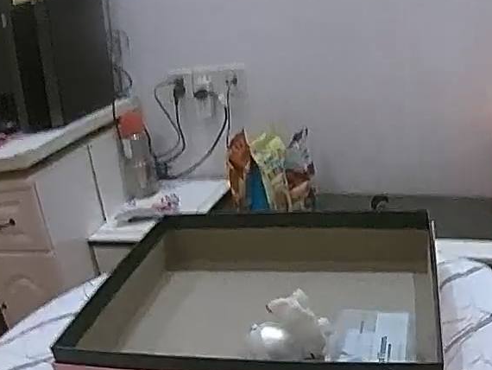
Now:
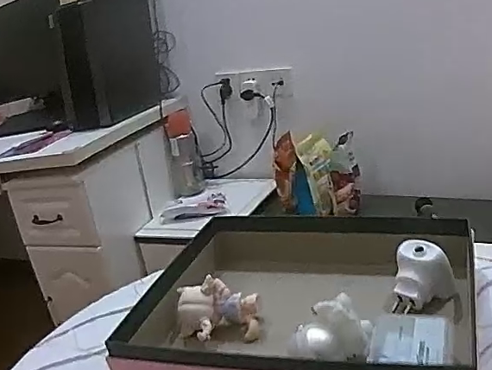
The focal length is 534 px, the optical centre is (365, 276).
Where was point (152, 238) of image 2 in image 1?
[106, 241]
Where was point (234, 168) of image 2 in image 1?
[188, 168]
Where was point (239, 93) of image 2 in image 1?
[192, 92]
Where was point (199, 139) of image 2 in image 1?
[153, 139]
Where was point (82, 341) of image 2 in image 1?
[29, 348]
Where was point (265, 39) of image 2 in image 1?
[219, 37]
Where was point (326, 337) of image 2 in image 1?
[282, 336]
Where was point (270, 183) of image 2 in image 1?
[224, 183]
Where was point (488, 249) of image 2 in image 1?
[447, 244]
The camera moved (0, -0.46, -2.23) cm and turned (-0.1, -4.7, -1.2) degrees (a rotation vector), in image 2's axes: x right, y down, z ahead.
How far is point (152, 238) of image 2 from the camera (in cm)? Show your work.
In image 1: (106, 241)
Lens distortion: too large to triangulate
Depth by eye ~ 137.4 cm
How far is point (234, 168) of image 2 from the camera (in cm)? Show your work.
In image 1: (188, 168)
Lens distortion: too large to triangulate
Depth by eye ~ 163.6 cm
